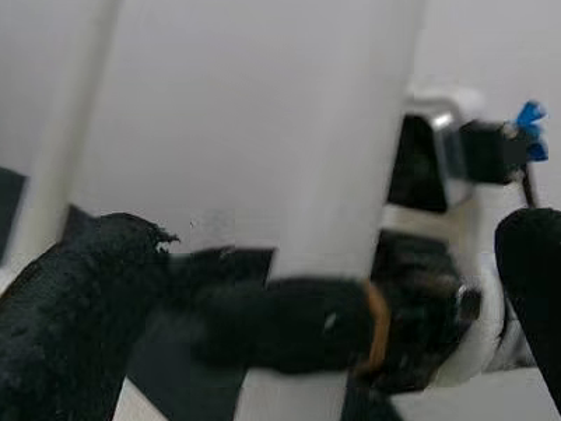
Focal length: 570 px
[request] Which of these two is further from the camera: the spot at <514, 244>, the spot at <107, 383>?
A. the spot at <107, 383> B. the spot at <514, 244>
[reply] B
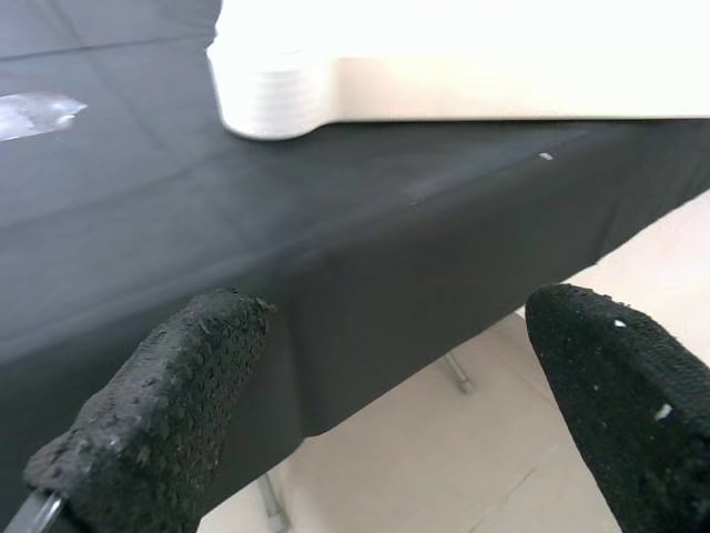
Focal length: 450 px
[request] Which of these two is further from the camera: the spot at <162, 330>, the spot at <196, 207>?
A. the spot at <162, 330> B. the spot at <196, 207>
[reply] B
